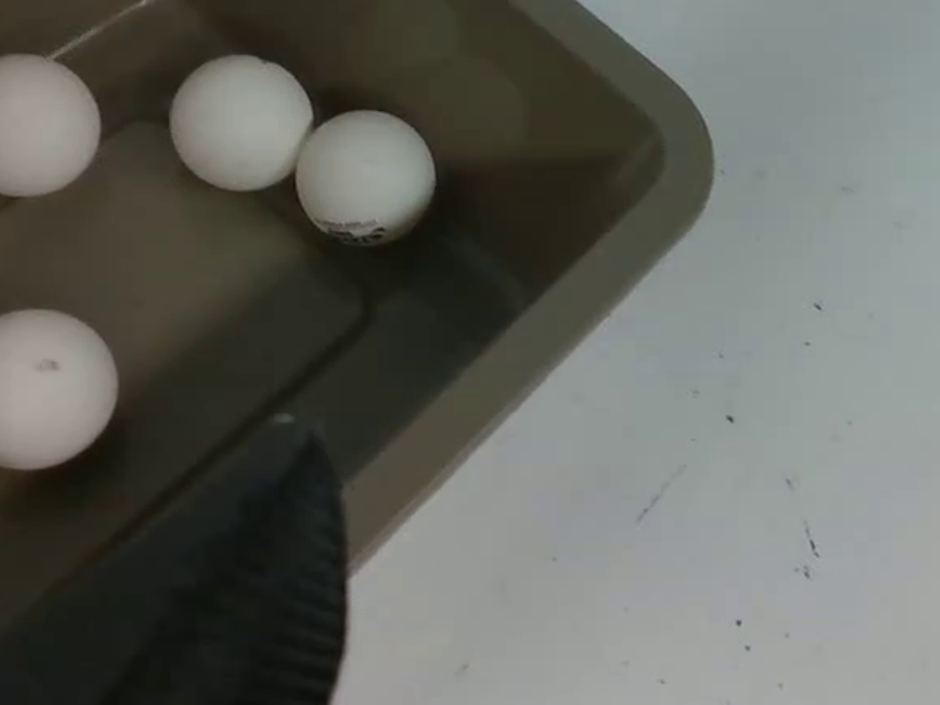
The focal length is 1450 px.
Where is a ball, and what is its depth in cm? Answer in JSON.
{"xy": [34, 365], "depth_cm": 36.2}
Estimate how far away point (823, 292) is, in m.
0.478
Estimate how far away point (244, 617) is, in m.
0.092
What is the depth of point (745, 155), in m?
0.503
